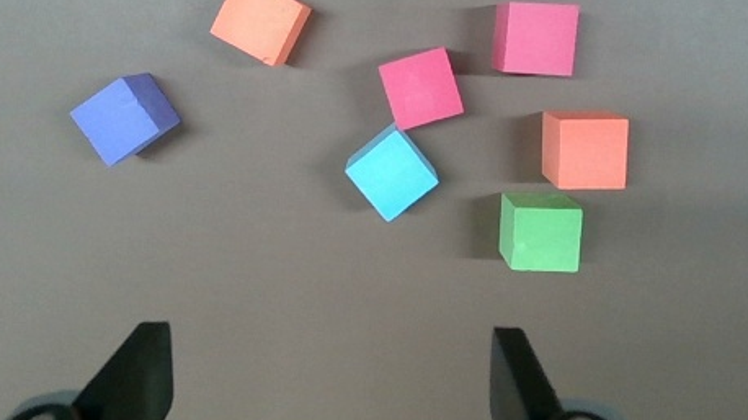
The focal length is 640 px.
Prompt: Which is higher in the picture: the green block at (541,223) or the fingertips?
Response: The green block at (541,223).

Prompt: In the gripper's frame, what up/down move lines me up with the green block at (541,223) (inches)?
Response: down: 2.3

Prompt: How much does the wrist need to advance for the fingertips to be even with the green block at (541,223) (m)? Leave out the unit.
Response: 0.398

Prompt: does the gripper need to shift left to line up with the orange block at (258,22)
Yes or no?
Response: Yes.

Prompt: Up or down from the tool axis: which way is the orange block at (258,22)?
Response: up

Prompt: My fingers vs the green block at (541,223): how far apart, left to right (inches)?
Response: right: 6.4

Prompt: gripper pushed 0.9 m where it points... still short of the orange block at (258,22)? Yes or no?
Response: No.

